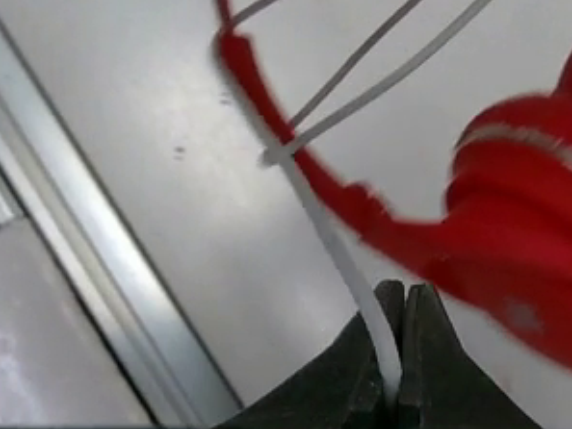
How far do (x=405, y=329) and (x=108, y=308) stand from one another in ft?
1.110

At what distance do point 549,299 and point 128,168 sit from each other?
318mm

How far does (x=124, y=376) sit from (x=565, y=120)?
31.0cm

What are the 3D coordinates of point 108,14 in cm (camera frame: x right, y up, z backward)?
(-10.3, 11.9, -47.4)

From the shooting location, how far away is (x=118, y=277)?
437mm

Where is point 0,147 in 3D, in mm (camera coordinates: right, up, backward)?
(-156, 38, -457)

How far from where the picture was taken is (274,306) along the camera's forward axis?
1.418ft

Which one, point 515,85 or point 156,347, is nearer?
point 156,347

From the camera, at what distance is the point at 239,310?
43.2cm

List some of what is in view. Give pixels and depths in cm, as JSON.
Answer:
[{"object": "aluminium rail", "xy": [16, 172], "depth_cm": 45.3}]

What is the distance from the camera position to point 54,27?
0.472 m

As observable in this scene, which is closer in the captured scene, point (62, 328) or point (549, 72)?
point (62, 328)

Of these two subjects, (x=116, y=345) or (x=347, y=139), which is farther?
(x=347, y=139)

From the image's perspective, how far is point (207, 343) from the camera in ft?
1.406

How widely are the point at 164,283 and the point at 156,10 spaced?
166mm

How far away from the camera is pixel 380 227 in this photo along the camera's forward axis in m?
0.203

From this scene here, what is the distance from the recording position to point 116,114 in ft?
1.508

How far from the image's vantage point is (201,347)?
428 millimetres
